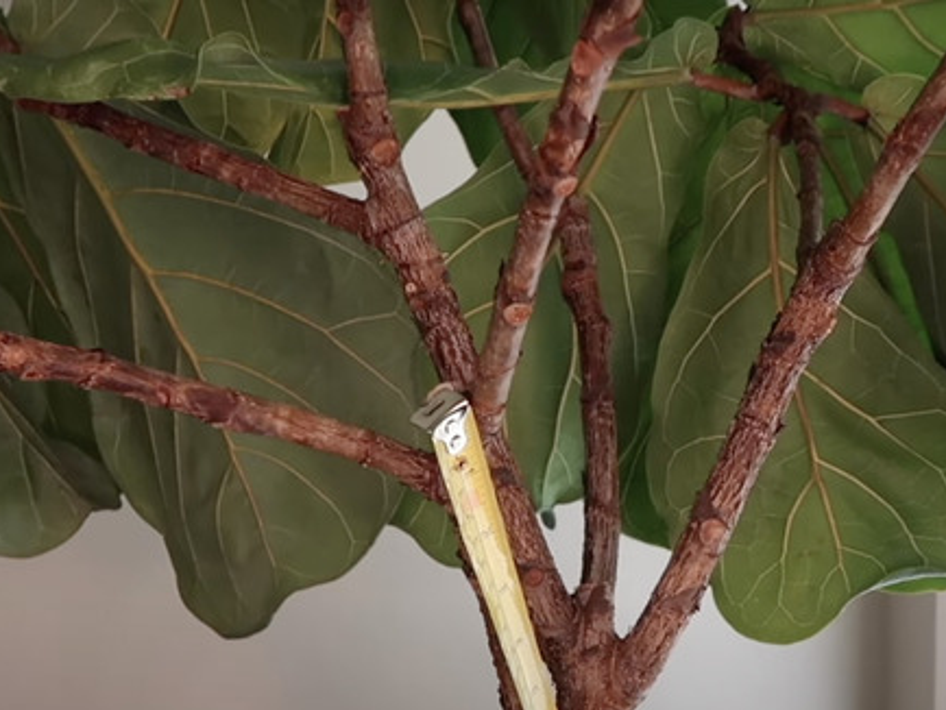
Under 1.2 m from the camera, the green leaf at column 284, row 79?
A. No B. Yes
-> B
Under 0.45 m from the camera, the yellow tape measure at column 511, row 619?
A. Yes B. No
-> B
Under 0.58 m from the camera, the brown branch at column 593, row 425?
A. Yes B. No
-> B
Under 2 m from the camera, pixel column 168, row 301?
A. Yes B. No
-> A
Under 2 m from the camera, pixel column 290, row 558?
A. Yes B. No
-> A
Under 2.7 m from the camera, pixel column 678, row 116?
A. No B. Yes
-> B
